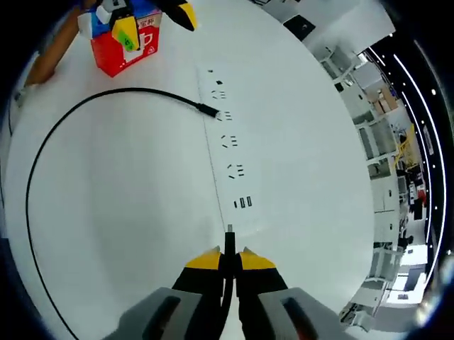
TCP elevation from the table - 51 mm
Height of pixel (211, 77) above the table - 0 mm
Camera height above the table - 174 mm
